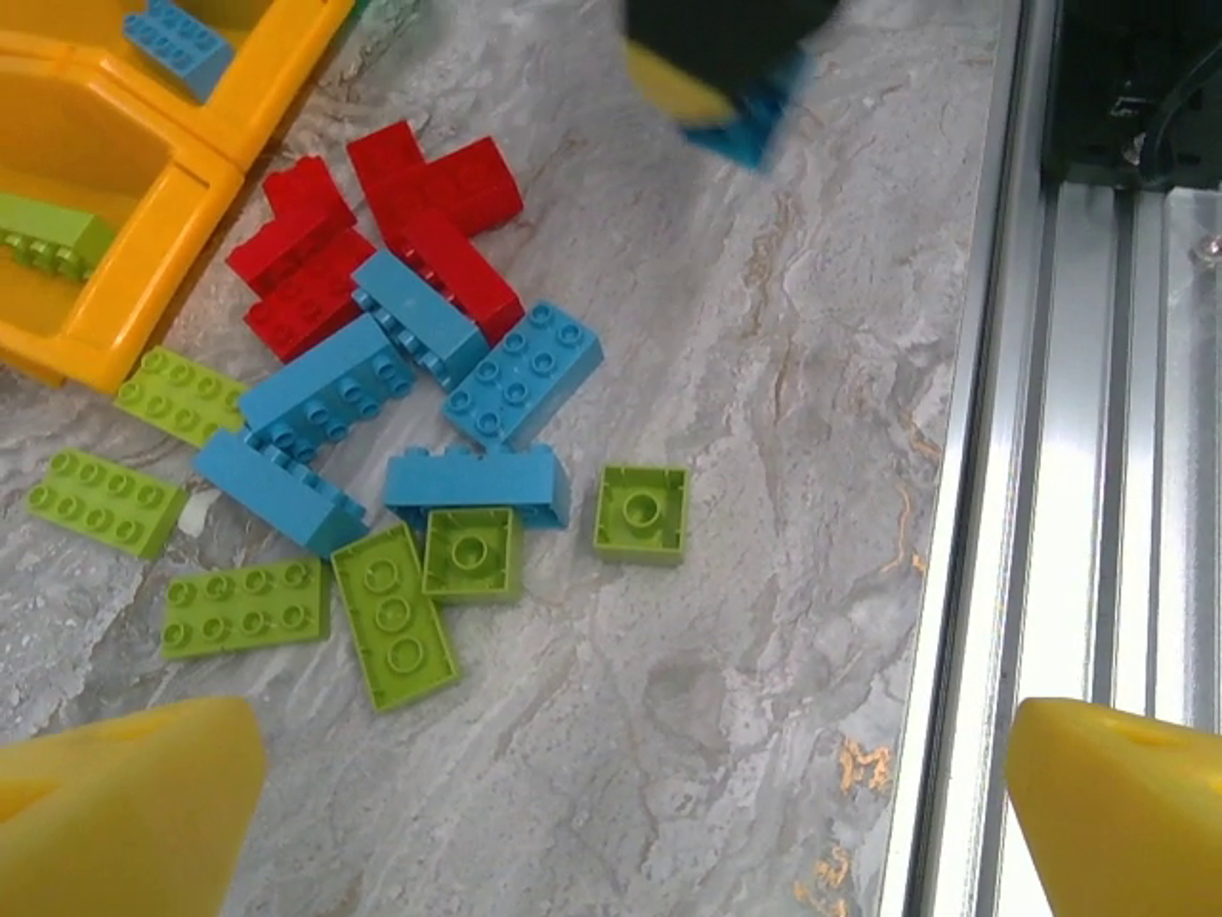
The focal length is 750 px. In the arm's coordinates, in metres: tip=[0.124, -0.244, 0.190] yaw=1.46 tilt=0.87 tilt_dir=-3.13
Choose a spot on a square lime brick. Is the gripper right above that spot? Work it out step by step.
Square lime brick: pixel (640, 512)
Where the gripper would land: (705, 770)
Gap right in the picture ~ -0.019 m
Gap up in the picture ~ 0.087 m
Picture right, in the arm's axes = (cos(yaw), sin(yaw)) = (cos(1.46), sin(1.46)) = (0.111, 0.994)
Picture up, in the arm's axes = (-sin(yaw), cos(yaw)) = (-0.994, 0.111)
Move = gap right * picture right + gap up * picture up = -0.019 * (0.111, 0.994) + 0.087 * (-0.994, 0.111) = (-0.089, -0.009) m
New position = tip + move = (0.124, -0.244) + (-0.089, -0.009) = (0.035, -0.253) m
Length of the move = sqrt((-0.089)**2 + (-0.009)**2) = 0.089 m
Lined up (within 0.02 m)? 0.089 >= 0.02, so no
